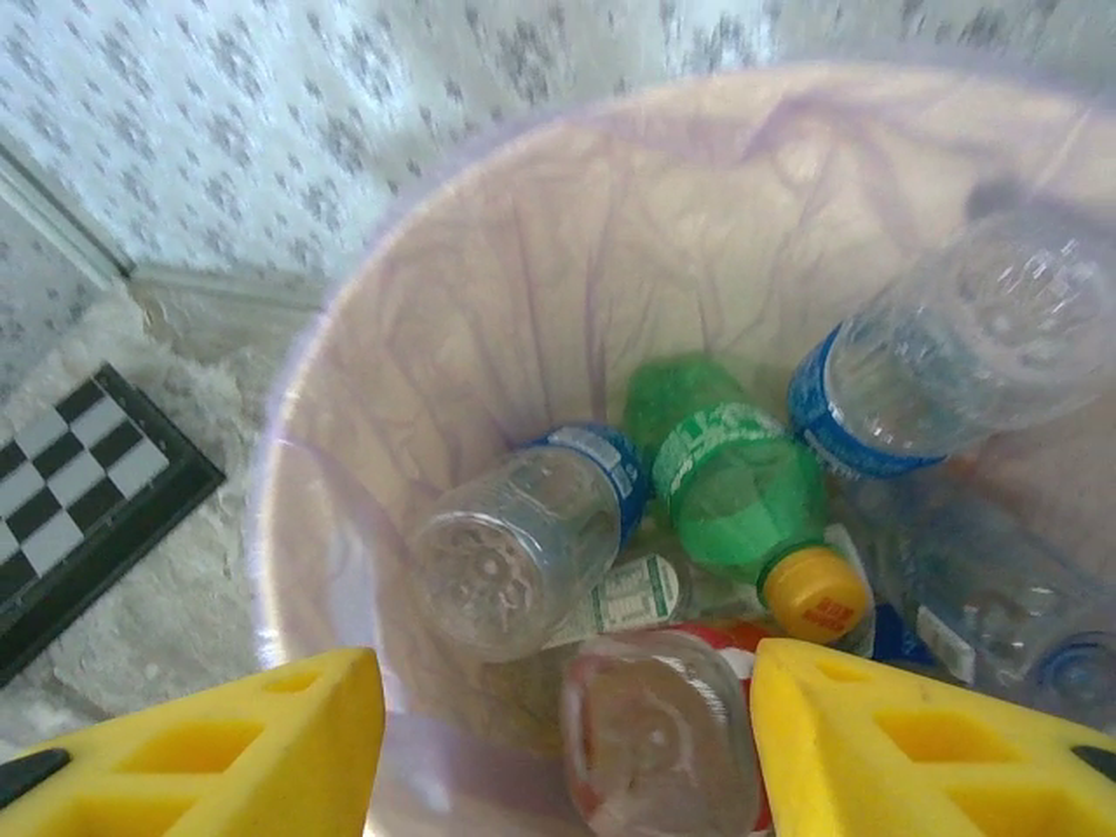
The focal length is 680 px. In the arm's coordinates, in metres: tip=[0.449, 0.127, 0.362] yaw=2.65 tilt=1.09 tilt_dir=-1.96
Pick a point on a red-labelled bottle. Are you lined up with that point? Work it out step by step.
Red-labelled bottle: pixel (661, 733)
Spot straight below the gripper: (646, 788)
Offset right in the picture ≈ 0.005 m
Offset up in the picture ≈ 0.013 m
Picture right, in the arm's axes = (cos(yaw), sin(yaw)) = (cos(2.65), sin(2.65)) = (-0.882, 0.472)
Picture up, in the arm's axes = (-sin(yaw), cos(yaw)) = (-0.472, -0.882)
Move = offset right · picture right + offset up · picture up = 0.005 · (-0.882, 0.472) + 0.013 · (-0.472, -0.882) = (-0.011, -0.009) m
Goal = tip + move = (0.449, 0.127) + (-0.011, -0.009) = (0.438, 0.118) m
Distance to move = √((-0.011)² + (-0.009)²) = 0.014 m
Lined up (within 0.02 m)? 0.014 < 0.02, so yes
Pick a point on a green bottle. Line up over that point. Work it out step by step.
Green bottle: pixel (734, 489)
Spot straight below the gripper: (646, 788)
Offset right in the picture ≈ 0.039 m
Offset up in the picture ≈ 0.104 m
Picture right, in the arm's axes = (cos(yaw), sin(yaw)) = (cos(2.65), sin(2.65)) = (-0.882, 0.472)
Picture up, in the arm's axes = (-sin(yaw), cos(yaw)) = (-0.472, -0.882)
Move = offset right · picture right + offset up · picture up = 0.039 · (-0.882, 0.472) + 0.104 · (-0.472, -0.882) = (-0.083, -0.073) m
Goal = tip + move = (0.449, 0.127) + (-0.083, -0.073) = (0.366, 0.054) m
Distance to move = √((-0.083)² + (-0.073)²) = 0.111 m
Lined up before moving (within 0.02 m)? 0.111 ≥ 0.02, so no
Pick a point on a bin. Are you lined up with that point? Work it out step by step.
Bin: pixel (330, 349)
Spot straight below the gripper: (646, 788)
Offset right in the picture ≈ -0.078 m
Offset up in the picture ≈ 0.112 m
Picture right, in the arm's axes = (cos(yaw), sin(yaw)) = (cos(2.65), sin(2.65)) = (-0.882, 0.472)
Picture up, in the arm's axes = (-sin(yaw), cos(yaw)) = (-0.472, -0.882)
Move = offset right · picture right + offset up · picture up = -0.078 · (-0.882, 0.472) + 0.112 · (-0.472, -0.882) = (0.016, -0.136) m
Goal = tip + move = (0.449, 0.127) + (0.016, -0.136) = (0.465, -0.009) m
Distance to move = √(0.016² + (-0.136)²) = 0.137 m
Lined up (within 0.02 m)? 0.137 ≥ 0.02, so no
